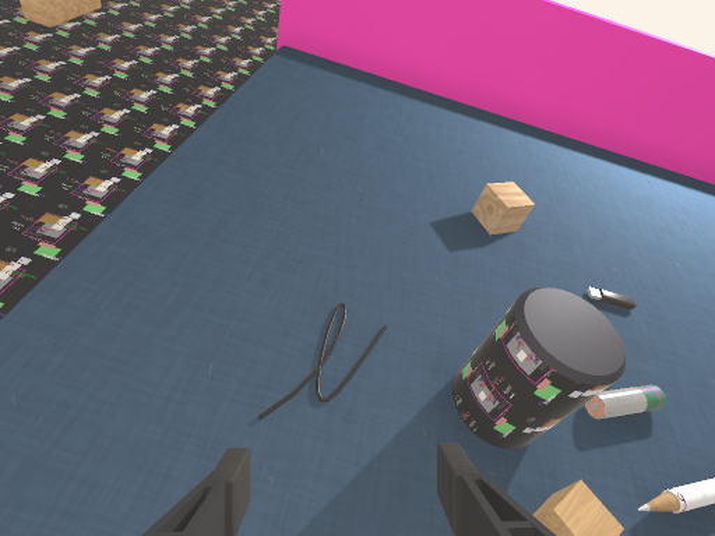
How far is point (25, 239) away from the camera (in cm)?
108.1

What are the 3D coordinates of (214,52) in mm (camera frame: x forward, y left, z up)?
(2080, 713, 1075)

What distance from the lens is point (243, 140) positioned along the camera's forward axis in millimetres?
515

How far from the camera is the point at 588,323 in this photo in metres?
0.270

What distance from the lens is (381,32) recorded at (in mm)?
705

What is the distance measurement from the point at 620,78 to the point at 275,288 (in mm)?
680

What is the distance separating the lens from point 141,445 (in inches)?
10.28

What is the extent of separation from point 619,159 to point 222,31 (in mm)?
2236

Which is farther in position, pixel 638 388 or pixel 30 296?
pixel 638 388

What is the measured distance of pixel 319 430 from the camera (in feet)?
0.963

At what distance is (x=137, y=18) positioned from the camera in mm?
2135

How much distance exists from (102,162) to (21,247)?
0.407 meters

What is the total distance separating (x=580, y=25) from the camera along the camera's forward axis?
646 mm

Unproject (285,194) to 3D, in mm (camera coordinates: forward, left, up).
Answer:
(462, 80, 81)

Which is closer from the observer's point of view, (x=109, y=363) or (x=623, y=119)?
(x=109, y=363)

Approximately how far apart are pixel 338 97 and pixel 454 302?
41.1 centimetres

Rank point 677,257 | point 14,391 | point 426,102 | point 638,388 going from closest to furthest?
point 14,391, point 638,388, point 677,257, point 426,102
